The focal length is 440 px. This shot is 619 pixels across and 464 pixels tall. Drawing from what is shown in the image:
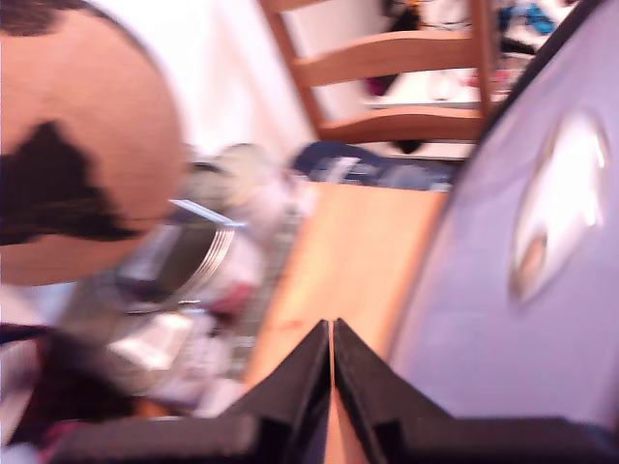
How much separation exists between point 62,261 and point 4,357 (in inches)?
4.04

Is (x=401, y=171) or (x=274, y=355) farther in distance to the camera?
(x=401, y=171)

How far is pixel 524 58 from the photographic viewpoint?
98.4cm

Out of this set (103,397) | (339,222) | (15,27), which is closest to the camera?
(15,27)

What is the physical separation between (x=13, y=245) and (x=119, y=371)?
7.72 inches

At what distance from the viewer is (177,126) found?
36.5cm

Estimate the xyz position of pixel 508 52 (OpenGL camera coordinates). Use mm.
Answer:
(445, 407, -1004)

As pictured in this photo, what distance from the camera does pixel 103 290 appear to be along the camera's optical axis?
506mm

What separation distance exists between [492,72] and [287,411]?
0.655 meters

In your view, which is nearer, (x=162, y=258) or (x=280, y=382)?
(x=280, y=382)

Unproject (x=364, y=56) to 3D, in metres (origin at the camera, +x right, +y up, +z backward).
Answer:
(0.080, 0.273, -0.687)

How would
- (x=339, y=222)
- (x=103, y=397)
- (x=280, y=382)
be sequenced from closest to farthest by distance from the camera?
(x=280, y=382) → (x=103, y=397) → (x=339, y=222)

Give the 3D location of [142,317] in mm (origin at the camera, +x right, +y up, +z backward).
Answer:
(-178, -91, -459)

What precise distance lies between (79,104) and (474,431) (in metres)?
0.309

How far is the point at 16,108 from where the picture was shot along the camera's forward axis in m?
0.266

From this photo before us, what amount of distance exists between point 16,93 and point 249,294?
0.298m

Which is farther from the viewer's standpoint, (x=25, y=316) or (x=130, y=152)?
(x=25, y=316)

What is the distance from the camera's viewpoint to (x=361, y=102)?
1064 millimetres

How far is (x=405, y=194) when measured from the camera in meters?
0.549

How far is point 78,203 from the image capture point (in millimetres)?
302

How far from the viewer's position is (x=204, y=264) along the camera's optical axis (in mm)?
460

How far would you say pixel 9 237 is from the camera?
11.38 inches

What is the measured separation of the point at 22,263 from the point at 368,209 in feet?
1.232
